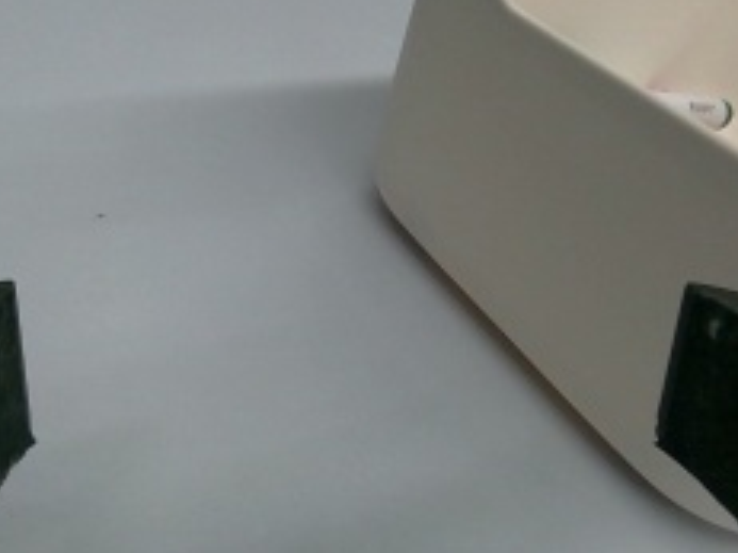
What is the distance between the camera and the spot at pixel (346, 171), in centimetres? Around 26.2 cm
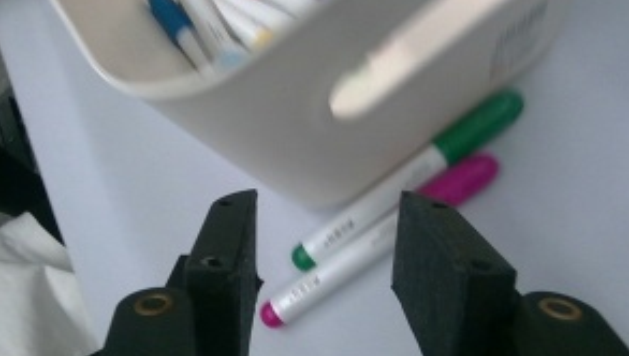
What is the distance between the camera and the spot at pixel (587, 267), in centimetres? Around 20.9 cm
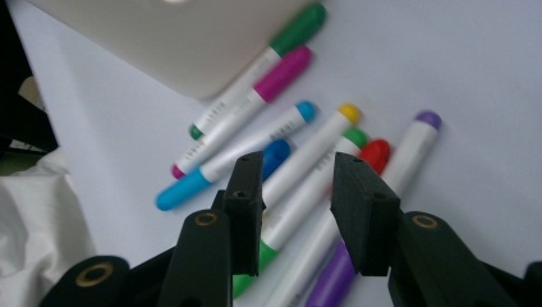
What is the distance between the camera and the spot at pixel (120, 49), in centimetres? Around 15.2 cm
